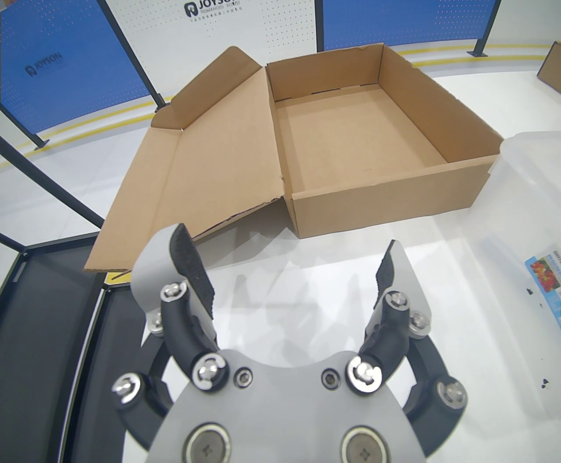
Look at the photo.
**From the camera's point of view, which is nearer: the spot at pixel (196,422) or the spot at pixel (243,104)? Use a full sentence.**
Weighing the spot at pixel (196,422) against the spot at pixel (243,104) for camera distance, the nearer is the spot at pixel (196,422).

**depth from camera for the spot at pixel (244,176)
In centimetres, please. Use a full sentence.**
Seen from the camera, the spot at pixel (244,176) lies at a depth of 22.4 cm.

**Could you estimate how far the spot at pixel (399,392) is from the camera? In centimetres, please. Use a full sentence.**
Along the camera's viewing axis, the spot at pixel (399,392) is 14.7 cm out.

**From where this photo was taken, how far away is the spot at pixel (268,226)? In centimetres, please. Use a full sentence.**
Looking through the camera, the spot at pixel (268,226) is about 25.3 cm away.

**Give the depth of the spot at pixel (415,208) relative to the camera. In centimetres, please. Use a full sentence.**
The camera is separated from the spot at pixel (415,208) by 20.9 cm.

